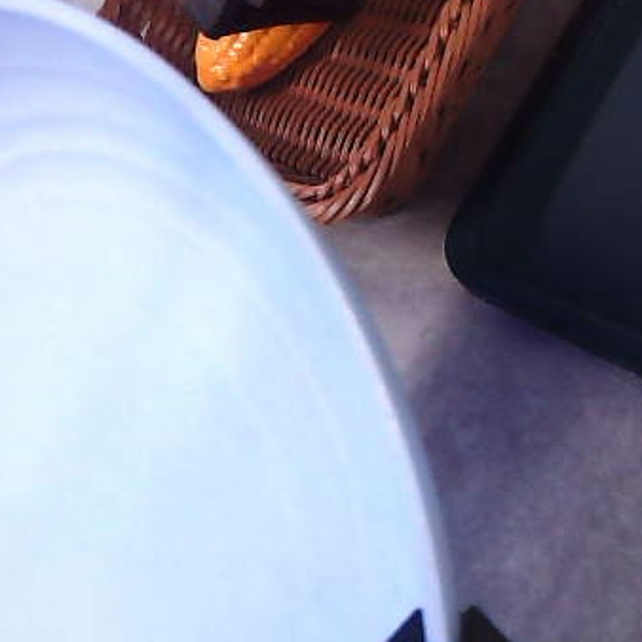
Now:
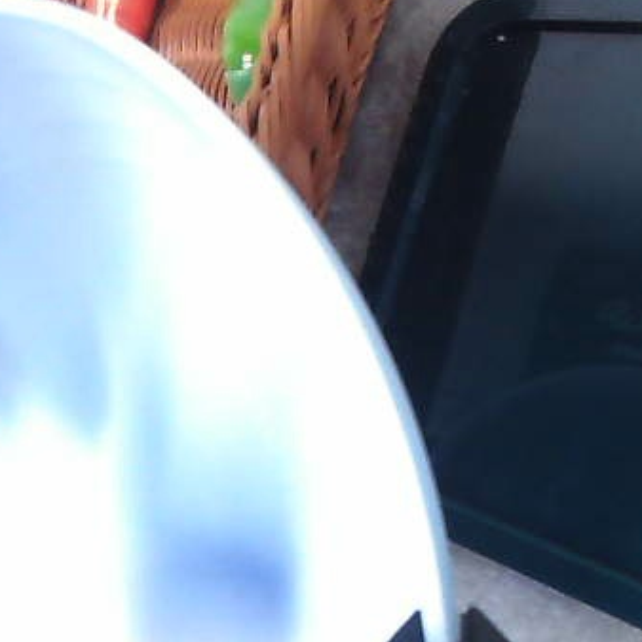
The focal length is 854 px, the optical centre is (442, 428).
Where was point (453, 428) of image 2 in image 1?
[568, 246]
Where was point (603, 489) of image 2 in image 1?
out of view
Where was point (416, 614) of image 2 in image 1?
on the gripper
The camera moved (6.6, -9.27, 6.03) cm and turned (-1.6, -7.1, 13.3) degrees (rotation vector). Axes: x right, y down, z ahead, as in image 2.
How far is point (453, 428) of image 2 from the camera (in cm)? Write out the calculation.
In image 1: (568, 246)
Lens distortion: small
Without the rotation = (568, 246) rotated by (1.6, 7.1, -13.3) degrees = (629, 179)
Shift in y = 179 - 428 = -249 px
Pixels from centre = 179 - 428 = -249 px
Depth = (focal length · move down - pixels from centre · move ahead) / shift = (854 · (-9.27) - (-249) · 6.03) / (-249) = (-7916.58 - (-1501.47)) / (-249) = -6415.11 / (-249) = 25.8 cm
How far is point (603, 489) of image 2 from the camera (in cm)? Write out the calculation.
In image 1: out of view, so can't triangulate
Estimated depth ≈ 22.8 cm
